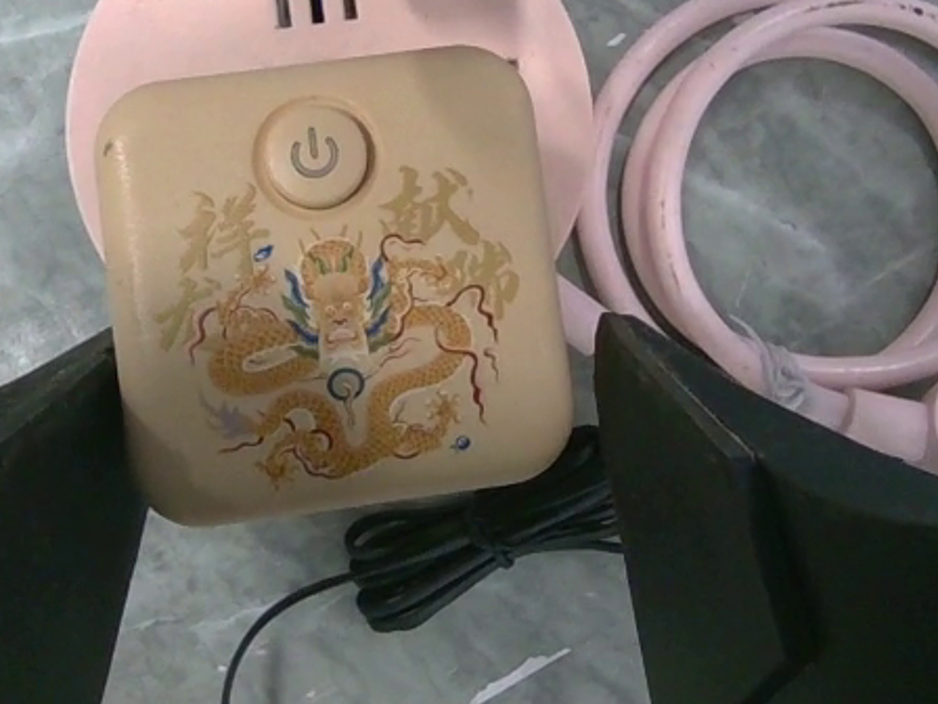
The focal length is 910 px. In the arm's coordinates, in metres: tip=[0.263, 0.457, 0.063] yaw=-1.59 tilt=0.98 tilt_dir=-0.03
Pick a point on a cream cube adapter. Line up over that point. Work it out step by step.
Cream cube adapter: pixel (329, 235)
Where the gripper would land: (387, 334)
Error right in the image ≈ -0.006 m
Error up in the image ≈ 0.013 m
Image right, in the arm's axes = (cos(yaw), sin(yaw)) = (cos(-1.59), sin(-1.59)) = (-0.019, -1.000)
Image up, in the arm's axes = (-sin(yaw), cos(yaw)) = (1.000, -0.019)
Move = error right * image right + error up * image up = -0.006 * (-0.019, -1.000) + 0.013 * (1.000, -0.019) = (0.013, 0.006) m
New position = tip + move = (0.263, 0.457) + (0.013, 0.006) = (0.276, 0.463) m
Distance to move = sqrt(0.013^2 + 0.006^2) = 0.014 m
Already lined up (within 0.02 m)? 0.014 < 0.02, so yes
